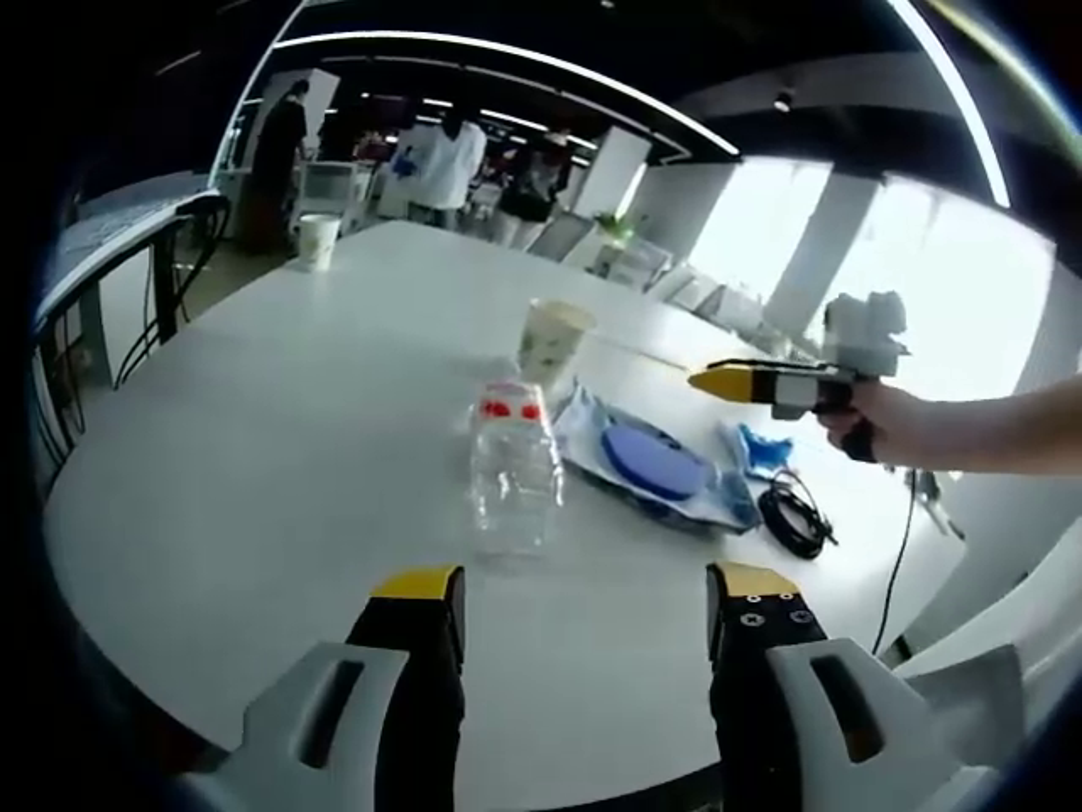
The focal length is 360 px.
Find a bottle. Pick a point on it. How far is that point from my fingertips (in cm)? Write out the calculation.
Where the fingertips would meet: at (568, 556), depth ≈ 12.4 cm
Bottle: at (516, 469), depth ≈ 20.4 cm
Ahead = object depth - fingertip depth = 20.4 - 12.4 = 8.0 cm
Right of the fingertips ≈ -3.1 cm
Down from the fingertips ≈ -2.1 cm
Distance = √(ahead² + right² + down²) = √(8.0² + (-3.1)² + (-2.1)²) = 8.8 cm
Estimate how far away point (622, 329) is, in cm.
69.7
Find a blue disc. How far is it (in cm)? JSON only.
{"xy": [644, 457], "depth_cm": 32.9}
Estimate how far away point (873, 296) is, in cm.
19.7
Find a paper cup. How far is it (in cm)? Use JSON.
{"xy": [316, 227], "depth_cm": 36.3}
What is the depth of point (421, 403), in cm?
28.2
